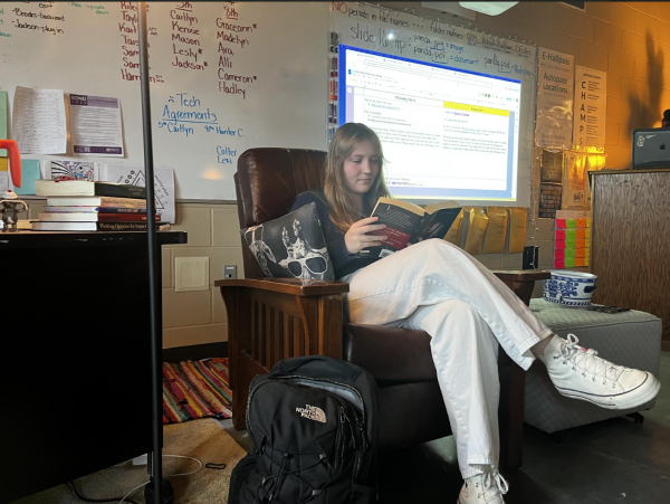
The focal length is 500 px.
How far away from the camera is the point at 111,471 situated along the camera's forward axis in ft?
4.25

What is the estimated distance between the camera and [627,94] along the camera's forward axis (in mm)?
3801

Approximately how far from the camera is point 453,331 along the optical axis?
46.0 inches

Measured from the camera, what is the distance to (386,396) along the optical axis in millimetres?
1184

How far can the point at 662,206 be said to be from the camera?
9.36 feet

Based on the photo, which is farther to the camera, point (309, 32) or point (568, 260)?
point (568, 260)

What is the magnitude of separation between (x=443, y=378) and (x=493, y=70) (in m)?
2.50

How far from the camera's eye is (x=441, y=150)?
2951 millimetres

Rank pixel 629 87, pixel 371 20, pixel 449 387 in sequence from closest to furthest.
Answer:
pixel 449 387, pixel 371 20, pixel 629 87

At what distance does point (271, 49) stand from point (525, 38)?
1815 mm

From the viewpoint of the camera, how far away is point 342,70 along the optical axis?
255cm

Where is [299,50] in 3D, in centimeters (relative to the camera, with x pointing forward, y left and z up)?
(241, 17, 96)

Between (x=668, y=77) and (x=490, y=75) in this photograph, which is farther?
(x=668, y=77)

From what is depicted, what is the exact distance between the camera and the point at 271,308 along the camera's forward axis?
4.60 ft

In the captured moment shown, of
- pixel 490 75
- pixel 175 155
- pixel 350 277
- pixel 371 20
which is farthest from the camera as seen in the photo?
pixel 490 75

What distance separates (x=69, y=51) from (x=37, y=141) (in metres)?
0.36

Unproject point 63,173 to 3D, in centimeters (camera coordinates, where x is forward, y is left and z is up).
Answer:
(191, 103, 30)

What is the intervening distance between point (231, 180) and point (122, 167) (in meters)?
0.47

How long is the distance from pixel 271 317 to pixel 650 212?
2521 mm

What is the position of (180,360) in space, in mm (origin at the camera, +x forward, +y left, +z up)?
(2217, 680, -476)

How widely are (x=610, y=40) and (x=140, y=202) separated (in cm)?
378

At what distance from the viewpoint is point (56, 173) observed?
6.20ft

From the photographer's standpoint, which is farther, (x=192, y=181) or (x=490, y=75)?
(x=490, y=75)
